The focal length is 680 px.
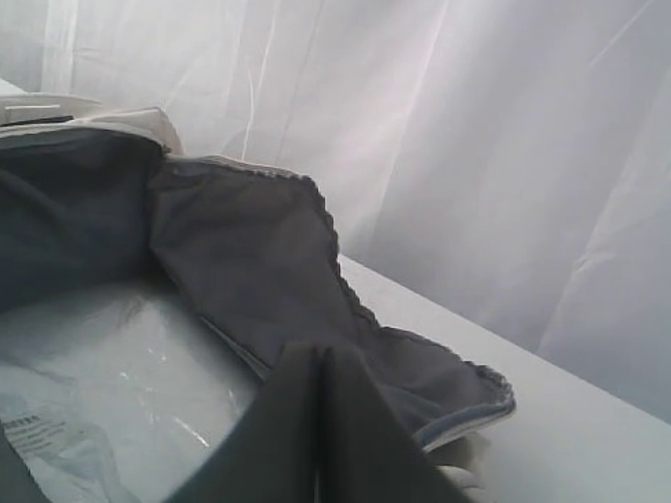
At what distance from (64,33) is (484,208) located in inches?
26.22

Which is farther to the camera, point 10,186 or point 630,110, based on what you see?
point 630,110

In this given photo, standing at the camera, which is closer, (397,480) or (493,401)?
(397,480)

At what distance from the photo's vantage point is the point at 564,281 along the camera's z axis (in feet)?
2.616

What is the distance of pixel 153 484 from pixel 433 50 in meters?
0.566

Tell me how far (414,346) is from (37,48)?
780mm

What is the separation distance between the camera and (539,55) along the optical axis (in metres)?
0.716

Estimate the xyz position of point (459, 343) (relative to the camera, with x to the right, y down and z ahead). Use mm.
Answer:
(134, 99, 745)

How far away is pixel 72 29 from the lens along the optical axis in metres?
0.981

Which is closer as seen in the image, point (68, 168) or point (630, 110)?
point (68, 168)

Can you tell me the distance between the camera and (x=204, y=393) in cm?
45.3

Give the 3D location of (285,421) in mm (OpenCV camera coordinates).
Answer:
(-6, 22, 90)

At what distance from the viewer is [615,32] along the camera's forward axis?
26.63 inches

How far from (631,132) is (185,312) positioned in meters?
0.487

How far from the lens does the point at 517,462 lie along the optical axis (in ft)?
1.988

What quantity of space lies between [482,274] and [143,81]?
0.543 m

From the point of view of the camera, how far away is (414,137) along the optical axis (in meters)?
0.813

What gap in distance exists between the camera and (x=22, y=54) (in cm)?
103.8

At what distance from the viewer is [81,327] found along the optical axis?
474 mm

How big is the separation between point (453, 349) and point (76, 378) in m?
0.417

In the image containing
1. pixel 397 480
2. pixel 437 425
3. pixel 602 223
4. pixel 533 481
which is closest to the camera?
pixel 397 480

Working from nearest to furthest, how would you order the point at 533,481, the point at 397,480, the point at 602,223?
the point at 397,480 < the point at 533,481 < the point at 602,223

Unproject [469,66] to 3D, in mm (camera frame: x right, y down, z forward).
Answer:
(149, -206, 752)
